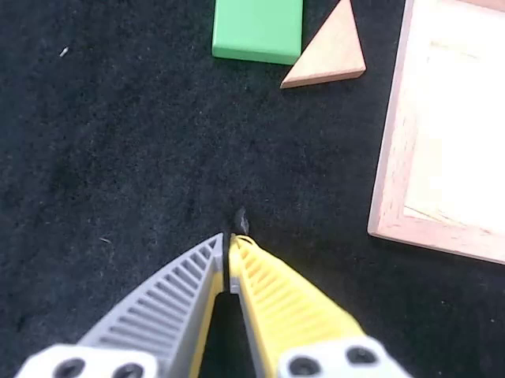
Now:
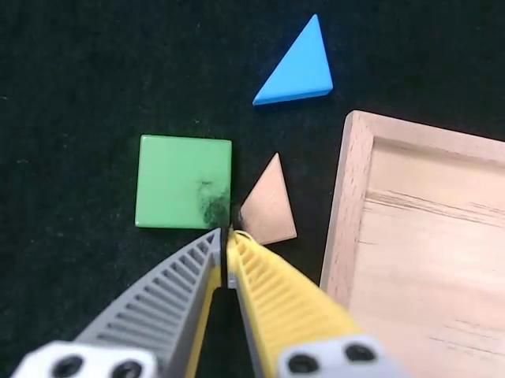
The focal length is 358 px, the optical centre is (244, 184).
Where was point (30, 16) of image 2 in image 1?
out of view
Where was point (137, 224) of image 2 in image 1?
[216, 44]
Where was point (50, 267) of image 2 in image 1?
[129, 89]
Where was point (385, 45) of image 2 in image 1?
out of view
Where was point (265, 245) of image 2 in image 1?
[332, 84]
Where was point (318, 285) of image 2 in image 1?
[382, 125]
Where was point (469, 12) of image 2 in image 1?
out of view
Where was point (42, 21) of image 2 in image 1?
out of view
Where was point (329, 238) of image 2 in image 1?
[395, 79]
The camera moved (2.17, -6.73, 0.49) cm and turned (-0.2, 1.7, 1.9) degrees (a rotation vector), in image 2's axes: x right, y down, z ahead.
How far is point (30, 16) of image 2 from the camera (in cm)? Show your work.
Match in image 1: out of view, so can't triangulate
Depth by eye ≈ 14.6 cm
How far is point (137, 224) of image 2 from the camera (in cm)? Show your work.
Match in image 1: (216, 44)
Lens distortion: small
With the camera's turn undone = (216, 44) rotated by (0.2, -1.7, -1.9) degrees = (201, 43)
Shift in y = 43 − 224 = -181 px
Pixels from centre = 43 − 184 = -141 px
Depth = (focal length × move down − pixels from centre × move ahead) / shift = (358 × (-6.73) − (-141) × 0.49) / (-181) = (-2409.34 − (-69.09)) / (-181) = -2340.25 / (-181) = 12.9 cm
